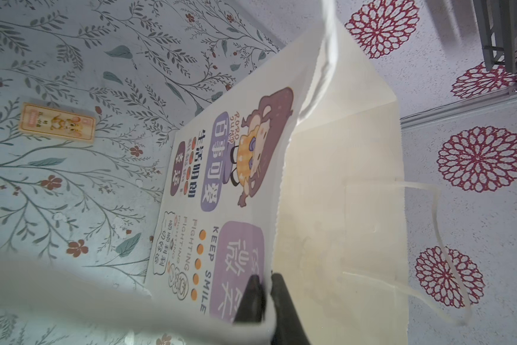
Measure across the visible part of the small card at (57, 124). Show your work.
Physical span ≈ 2.9 cm
Endpoints: (55, 136), (60, 110)
Span in pixels = √((60 - 55)² + (136 - 110)²) = 26 px
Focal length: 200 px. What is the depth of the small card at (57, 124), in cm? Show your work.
Distance from the camera = focal length × physical span / span in pixels = 200 × 2.9 / 26 = 22.3 cm
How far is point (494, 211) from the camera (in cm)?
61.4
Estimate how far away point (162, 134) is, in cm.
31.0
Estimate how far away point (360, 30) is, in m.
0.499
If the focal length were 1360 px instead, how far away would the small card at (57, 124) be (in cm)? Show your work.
Distance from the camera = focal length × physical span / span in pixels = 1360 × 2.9 / 26 = 151.7 cm
